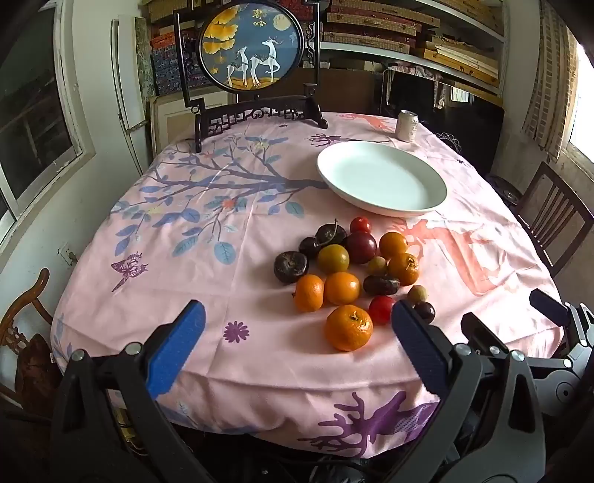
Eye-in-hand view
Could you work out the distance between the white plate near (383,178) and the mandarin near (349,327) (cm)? 32.6
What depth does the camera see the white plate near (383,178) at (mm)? 418
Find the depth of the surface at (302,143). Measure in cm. 52.3
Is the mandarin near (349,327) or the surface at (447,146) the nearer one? mandarin near (349,327)
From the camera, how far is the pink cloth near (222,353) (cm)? 19.2
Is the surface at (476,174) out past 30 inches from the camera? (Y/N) N
